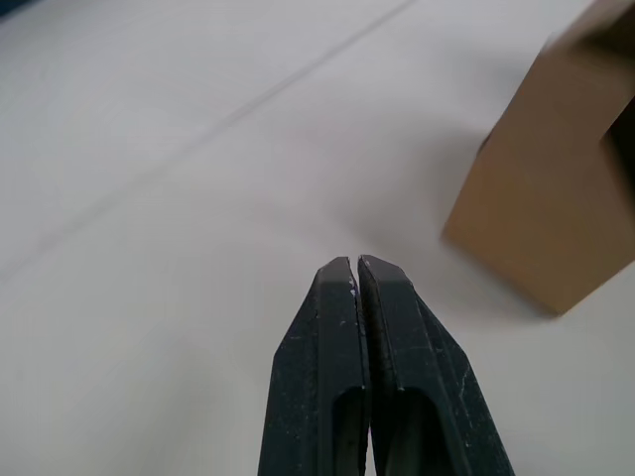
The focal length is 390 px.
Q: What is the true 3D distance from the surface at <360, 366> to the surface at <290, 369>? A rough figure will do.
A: 1 centimeter
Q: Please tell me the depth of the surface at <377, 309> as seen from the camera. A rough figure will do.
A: 7 centimeters
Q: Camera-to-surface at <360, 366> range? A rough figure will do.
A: 6 centimeters
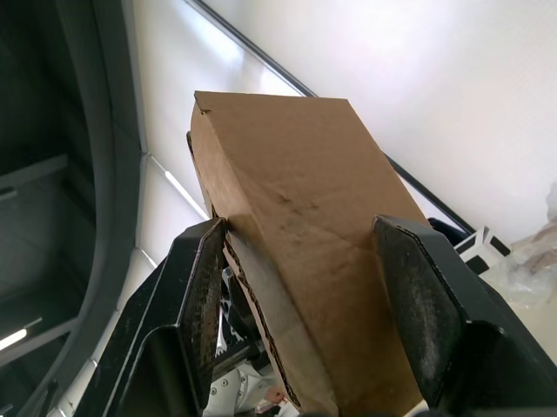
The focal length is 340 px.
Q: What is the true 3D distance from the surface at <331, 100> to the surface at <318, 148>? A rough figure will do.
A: 3 centimeters
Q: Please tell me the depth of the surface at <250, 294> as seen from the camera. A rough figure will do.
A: 11 centimeters
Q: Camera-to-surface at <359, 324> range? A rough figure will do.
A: 9 centimeters
